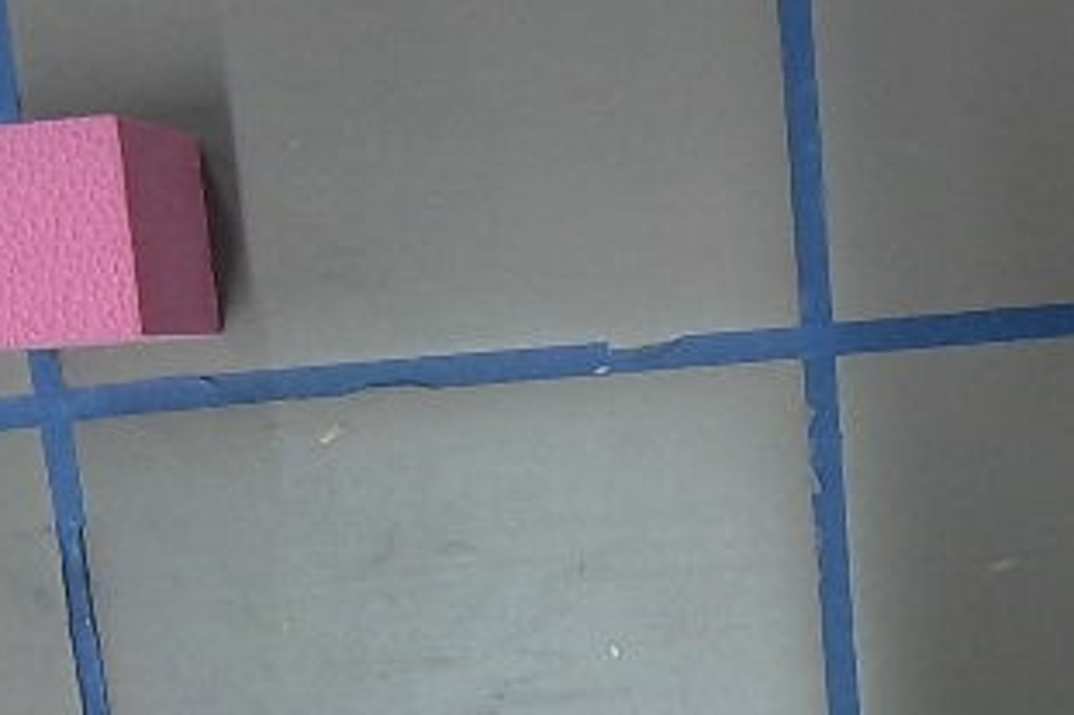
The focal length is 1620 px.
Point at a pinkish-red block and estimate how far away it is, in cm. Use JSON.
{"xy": [60, 229], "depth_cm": 43.9}
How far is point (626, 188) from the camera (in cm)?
48.5
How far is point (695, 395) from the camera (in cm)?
49.4
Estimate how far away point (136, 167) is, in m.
0.445
